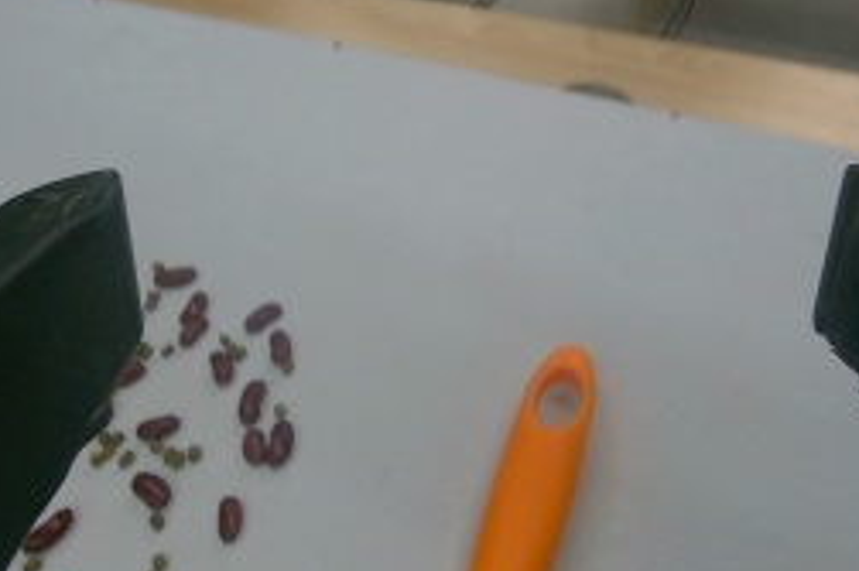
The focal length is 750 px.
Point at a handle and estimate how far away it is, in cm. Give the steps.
Location: (539, 470)
Edge pixels: (496, 472), (572, 495)
Size in pixels = √((572 - 496)² + (495 - 472)²) = 79 px
Real size ≈ 2.4 cm
Distance from the camera = focal length × real size / size in pixels = 750 × 2.4 / 79 = 22.8 cm
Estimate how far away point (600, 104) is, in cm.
39.2
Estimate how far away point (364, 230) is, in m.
0.334
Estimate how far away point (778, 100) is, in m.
0.408
